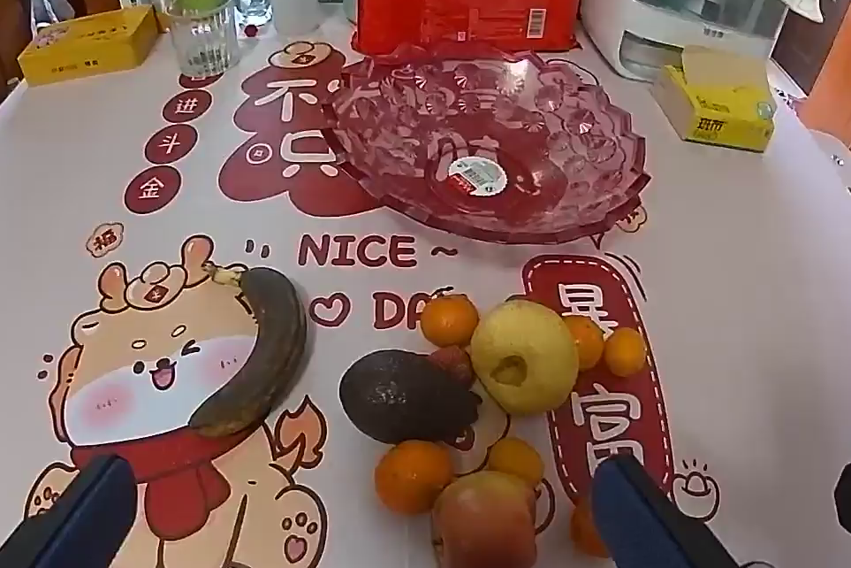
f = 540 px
If I'm looking through this camera, how far away is the pink dish?
~49.9cm
Give your best guess for how wide the avocado near (397, 397) is.
~7.5cm
Distance of the banana near (239, 405) relative to the avocado near (397, 397)?
~9.8cm
